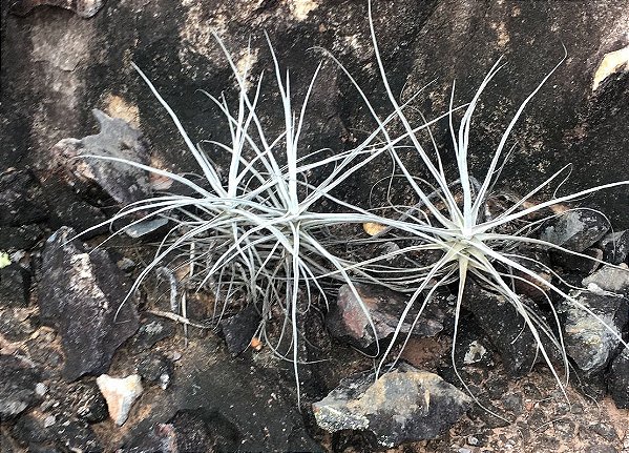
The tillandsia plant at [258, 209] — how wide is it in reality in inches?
around 13.3 in
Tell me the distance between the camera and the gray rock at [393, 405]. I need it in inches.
around 35.2 in
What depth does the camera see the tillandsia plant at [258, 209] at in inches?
around 36.7 in
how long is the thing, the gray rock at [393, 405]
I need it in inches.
around 5.6 in
